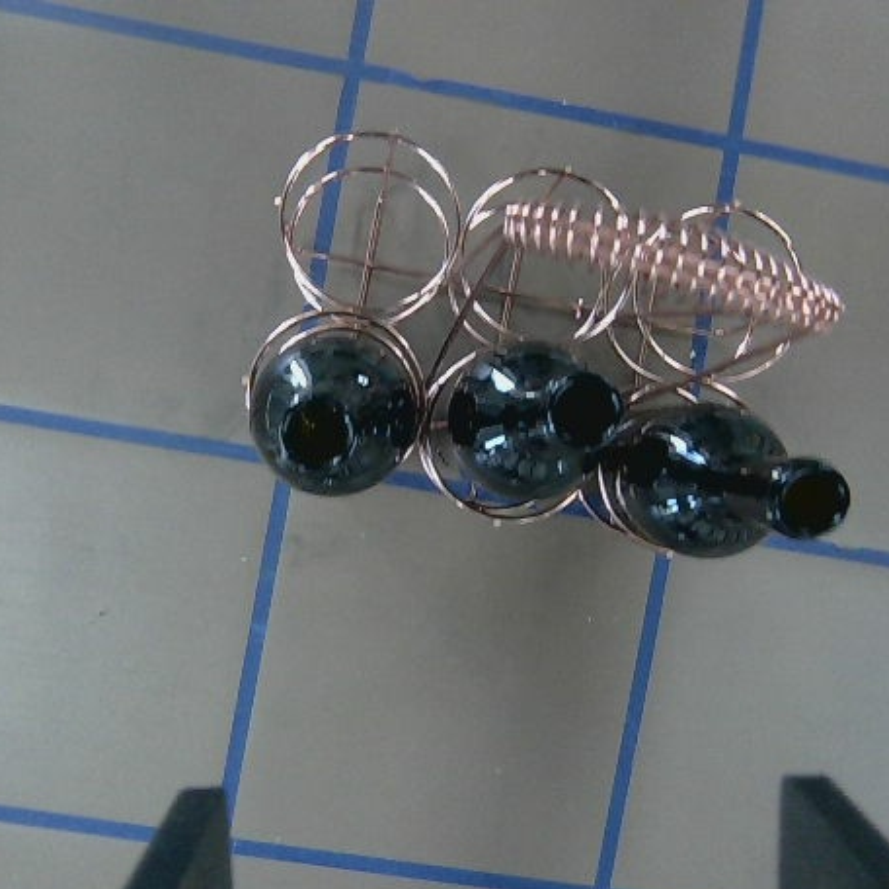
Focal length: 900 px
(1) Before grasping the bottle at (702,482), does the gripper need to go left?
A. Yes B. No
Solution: B
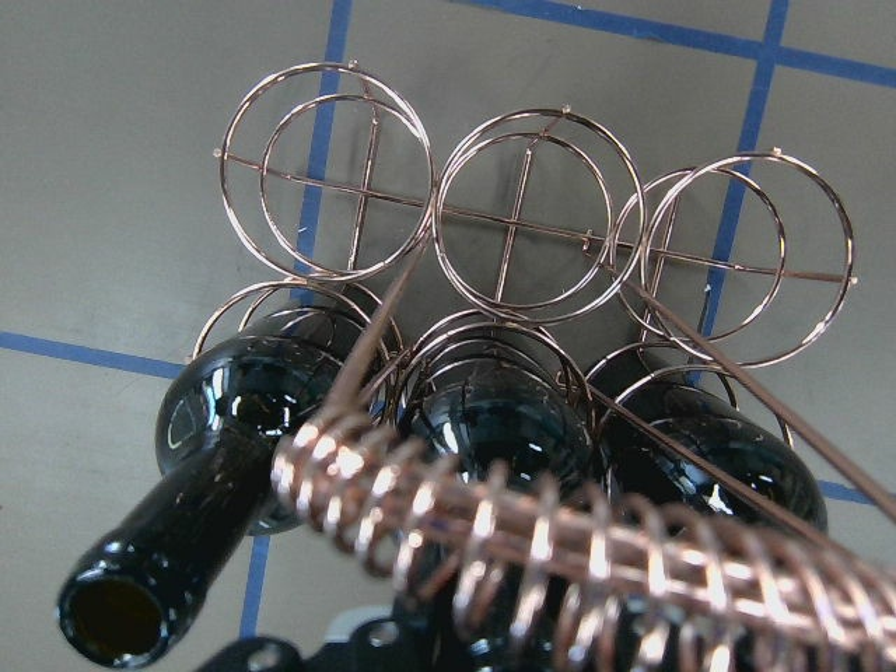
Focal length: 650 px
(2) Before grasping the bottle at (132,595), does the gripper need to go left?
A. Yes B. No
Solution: A
